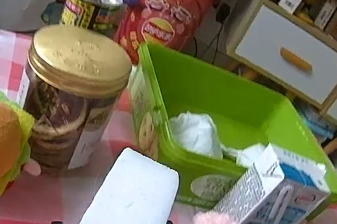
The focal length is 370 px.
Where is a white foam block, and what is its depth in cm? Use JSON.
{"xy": [120, 223], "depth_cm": 13.4}
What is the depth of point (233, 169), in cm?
31.8
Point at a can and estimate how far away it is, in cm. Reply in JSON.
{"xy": [91, 6], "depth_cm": 32.2}
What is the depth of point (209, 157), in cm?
30.8
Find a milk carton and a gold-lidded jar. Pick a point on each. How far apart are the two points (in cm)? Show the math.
Milk carton: at (278, 199), depth ≈ 28.1 cm
Gold-lidded jar: at (76, 105), depth ≈ 27.3 cm
Offset across the image ≈ 18.0 cm
Depth offset = 28.1 - 27.3 = 0.8 cm
Distance = √(offset across the image² + depth offset²) = √(18.0² + 0.8²) = 18.0 cm
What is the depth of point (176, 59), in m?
0.462
